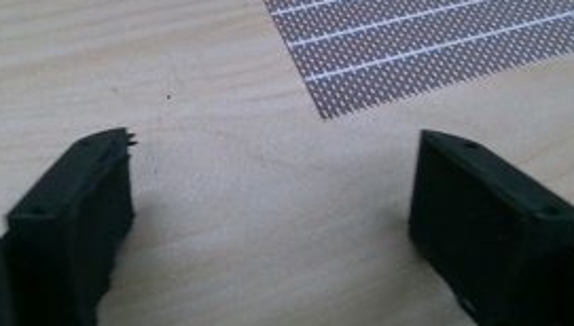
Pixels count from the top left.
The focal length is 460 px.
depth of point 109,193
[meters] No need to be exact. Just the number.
0.08

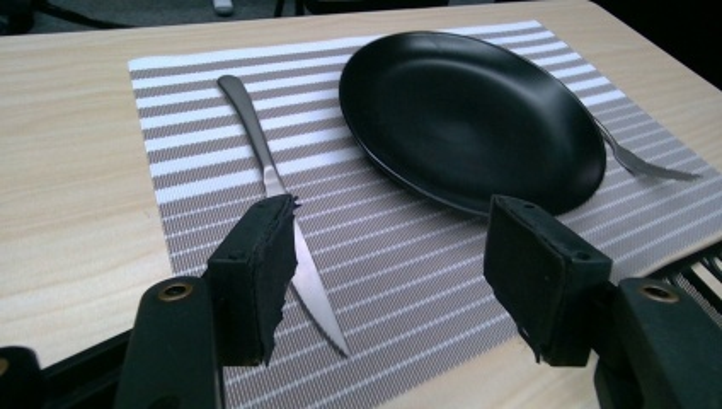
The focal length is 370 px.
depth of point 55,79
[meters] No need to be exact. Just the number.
0.27

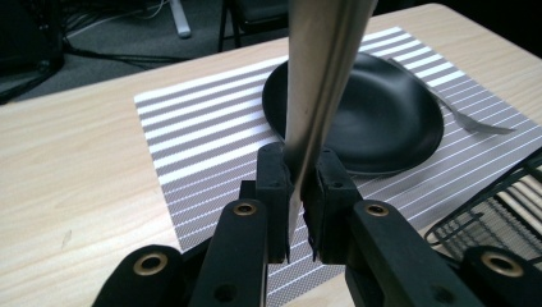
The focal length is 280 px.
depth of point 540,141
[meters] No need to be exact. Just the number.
0.33

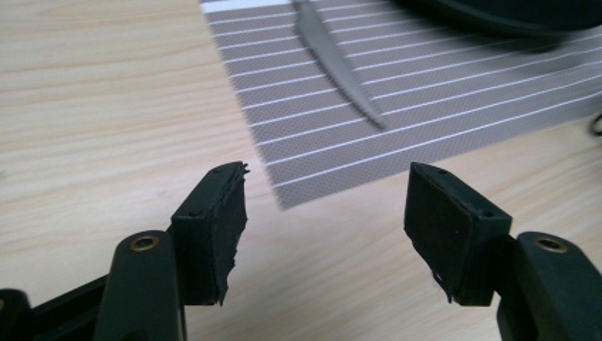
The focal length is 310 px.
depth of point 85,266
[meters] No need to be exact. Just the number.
0.12

